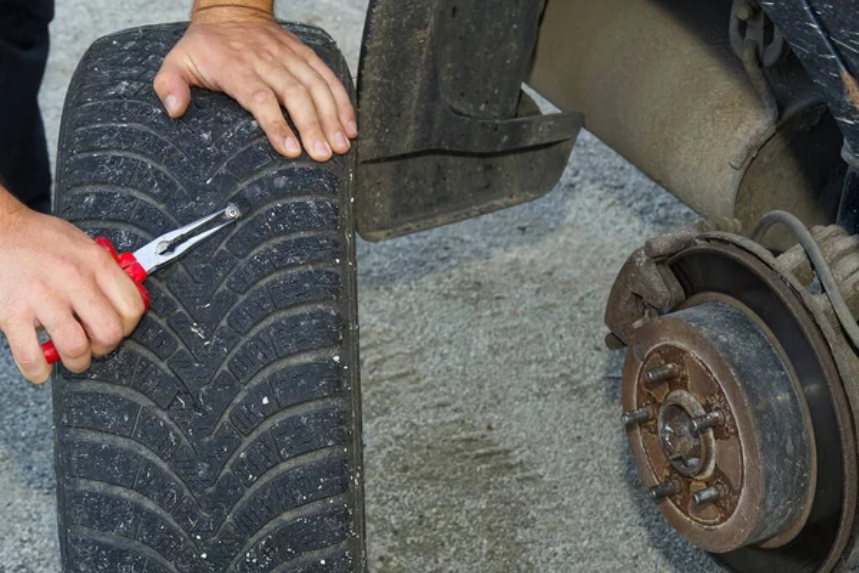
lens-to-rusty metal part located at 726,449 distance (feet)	4.5
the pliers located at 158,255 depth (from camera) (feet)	4.6
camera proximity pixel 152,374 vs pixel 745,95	pixel 152,374
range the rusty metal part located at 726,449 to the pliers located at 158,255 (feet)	1.4
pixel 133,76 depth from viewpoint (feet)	5.0
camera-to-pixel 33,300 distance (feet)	4.4
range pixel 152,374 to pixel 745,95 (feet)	1.9
